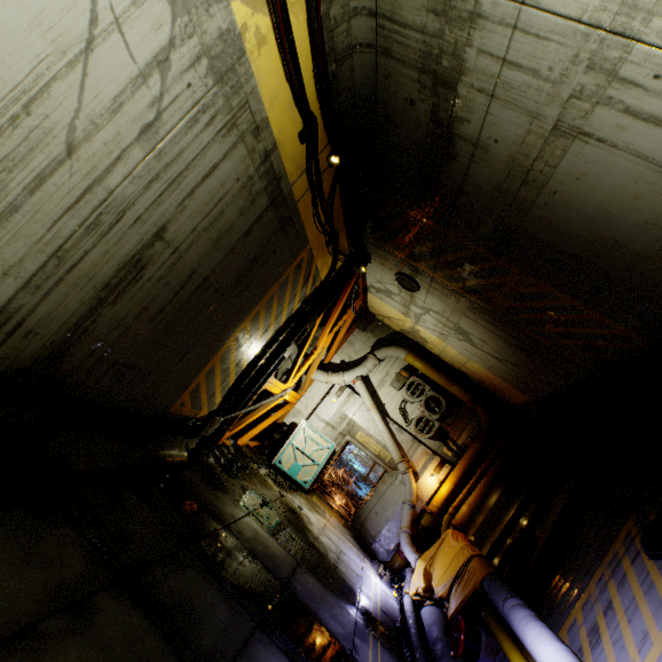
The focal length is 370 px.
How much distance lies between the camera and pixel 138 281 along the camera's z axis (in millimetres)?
4573

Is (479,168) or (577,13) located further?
(479,168)

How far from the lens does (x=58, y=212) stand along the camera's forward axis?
11.0ft

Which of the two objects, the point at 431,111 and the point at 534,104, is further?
the point at 431,111

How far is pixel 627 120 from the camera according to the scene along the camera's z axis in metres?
3.97

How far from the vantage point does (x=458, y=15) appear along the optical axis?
4176mm

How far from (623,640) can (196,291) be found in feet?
28.0

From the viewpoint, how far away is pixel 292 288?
8295 millimetres

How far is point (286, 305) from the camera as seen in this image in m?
8.57

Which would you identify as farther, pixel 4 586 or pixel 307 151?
pixel 307 151

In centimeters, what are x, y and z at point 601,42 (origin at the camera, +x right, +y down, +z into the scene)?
(252, -268, 359)

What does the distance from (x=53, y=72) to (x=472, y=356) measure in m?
11.9

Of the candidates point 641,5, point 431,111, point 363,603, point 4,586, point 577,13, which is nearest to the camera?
point 4,586

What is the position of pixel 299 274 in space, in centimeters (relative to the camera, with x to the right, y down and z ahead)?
(-71, -125, 818)

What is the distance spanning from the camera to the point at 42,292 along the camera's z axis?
3.65m

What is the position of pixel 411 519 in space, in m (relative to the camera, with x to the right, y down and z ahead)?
(2.72, 6.40, 12.34)

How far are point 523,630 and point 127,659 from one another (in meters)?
5.74

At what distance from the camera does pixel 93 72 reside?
2990 mm

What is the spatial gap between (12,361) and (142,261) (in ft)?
5.69

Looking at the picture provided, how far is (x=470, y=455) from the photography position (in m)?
12.9

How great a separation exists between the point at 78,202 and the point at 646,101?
5567mm

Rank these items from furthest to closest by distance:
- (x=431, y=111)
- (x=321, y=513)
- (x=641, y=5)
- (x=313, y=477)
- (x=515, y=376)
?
(x=313, y=477) → (x=321, y=513) → (x=515, y=376) → (x=431, y=111) → (x=641, y=5)

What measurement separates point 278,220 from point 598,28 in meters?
4.46
